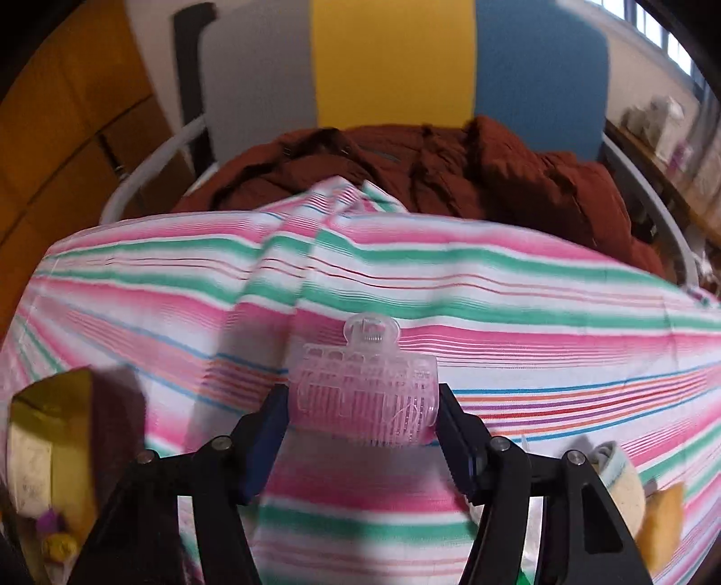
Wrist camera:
**Question:** Looking at this photo, is the spot at pixel (331, 161) or the spot at pixel (179, 175) farther from where the picture was taken? Use a full sentence.
**Answer:** Comparing how far the spot at pixel (331, 161) and the spot at pixel (179, 175) are from the camera, the farther is the spot at pixel (179, 175).

**Question:** Length of the straight line joining the striped tablecloth located at (495, 279) and the spot at pixel (376, 367)? Use a full sentence. If it isn't there, say "absent".
**Answer:** As the crow flies, the striped tablecloth located at (495, 279) to the spot at pixel (376, 367) is 12.2 centimeters.

**Question:** Compute the depth of the spot at pixel (408, 413) in camera coordinates. Use a full sentence.
**Answer:** From the lens, the spot at pixel (408, 413) is about 10.0 centimeters away.

**Question:** what depth is the pink hair roller at
Use a full sentence. If it isn't there, say "absent".
**Answer:** The picture puts the pink hair roller at a depth of 10.4 centimeters.

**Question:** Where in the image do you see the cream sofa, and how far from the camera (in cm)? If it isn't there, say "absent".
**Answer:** absent

